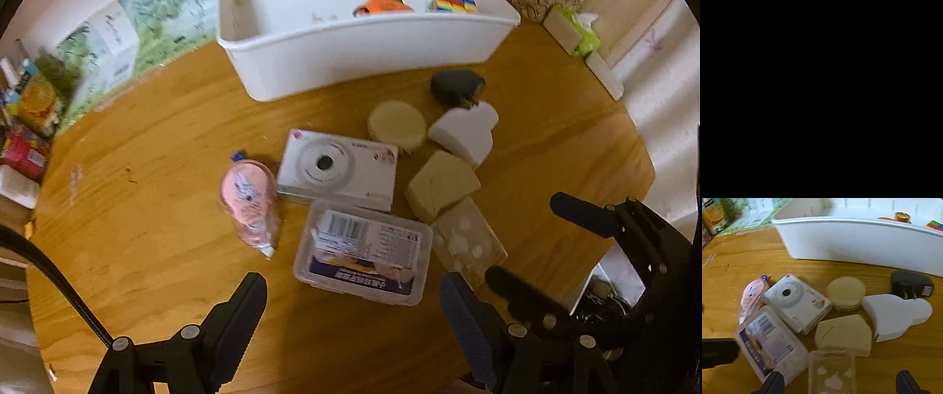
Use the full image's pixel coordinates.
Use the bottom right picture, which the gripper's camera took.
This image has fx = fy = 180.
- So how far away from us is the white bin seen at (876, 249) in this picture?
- 24.1 cm
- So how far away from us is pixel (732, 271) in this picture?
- 33.7 cm
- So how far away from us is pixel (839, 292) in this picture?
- 22.8 cm
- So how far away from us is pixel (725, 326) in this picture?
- 24.8 cm
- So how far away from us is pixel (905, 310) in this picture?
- 19.0 cm
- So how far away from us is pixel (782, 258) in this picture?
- 32.5 cm
